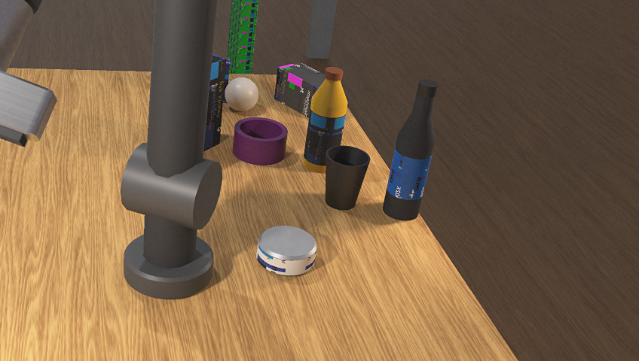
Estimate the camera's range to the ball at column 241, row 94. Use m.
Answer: 1.51 metres.
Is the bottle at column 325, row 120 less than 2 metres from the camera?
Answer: Yes.
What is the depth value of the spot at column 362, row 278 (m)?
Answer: 1.12 metres.
